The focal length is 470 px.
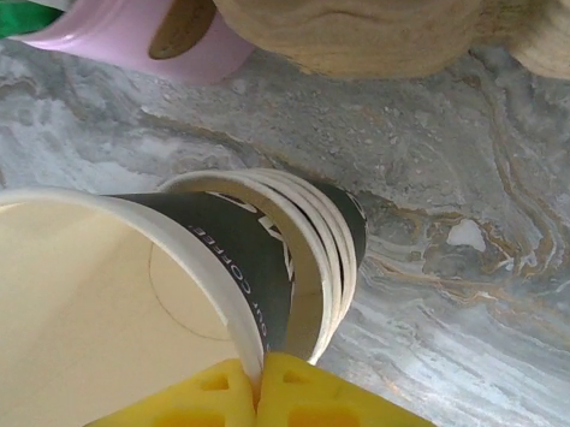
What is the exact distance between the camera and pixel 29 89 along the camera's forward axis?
1.310 feet

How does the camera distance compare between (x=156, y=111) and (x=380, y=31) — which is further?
(x=156, y=111)

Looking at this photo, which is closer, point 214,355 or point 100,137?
point 214,355

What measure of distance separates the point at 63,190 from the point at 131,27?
6.24 inches

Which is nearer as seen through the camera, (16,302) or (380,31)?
(16,302)

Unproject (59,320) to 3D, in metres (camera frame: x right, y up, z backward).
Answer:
(-0.068, -0.032, -0.138)

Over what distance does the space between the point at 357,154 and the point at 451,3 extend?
0.527 ft

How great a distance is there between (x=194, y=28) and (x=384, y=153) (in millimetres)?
138

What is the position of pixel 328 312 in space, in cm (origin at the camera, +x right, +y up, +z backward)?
(1.5, -3.4, -16.5)

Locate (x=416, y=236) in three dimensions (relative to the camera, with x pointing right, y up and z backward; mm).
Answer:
(82, -14, -301)

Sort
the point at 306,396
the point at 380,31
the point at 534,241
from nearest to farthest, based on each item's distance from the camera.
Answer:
the point at 306,396, the point at 380,31, the point at 534,241

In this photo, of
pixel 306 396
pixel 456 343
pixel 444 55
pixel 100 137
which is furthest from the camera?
pixel 100 137

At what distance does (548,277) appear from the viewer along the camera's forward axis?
0.913 ft

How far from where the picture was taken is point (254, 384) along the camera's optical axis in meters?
0.080

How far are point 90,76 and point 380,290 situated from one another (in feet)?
0.929

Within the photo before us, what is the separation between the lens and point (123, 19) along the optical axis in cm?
20.9

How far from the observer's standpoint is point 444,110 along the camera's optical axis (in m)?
0.286

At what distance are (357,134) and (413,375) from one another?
161mm

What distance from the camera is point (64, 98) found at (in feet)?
1.269

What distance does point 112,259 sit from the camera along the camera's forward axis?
153 millimetres

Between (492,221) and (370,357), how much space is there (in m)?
0.118

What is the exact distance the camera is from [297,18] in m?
0.165

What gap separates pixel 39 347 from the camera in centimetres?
13.1
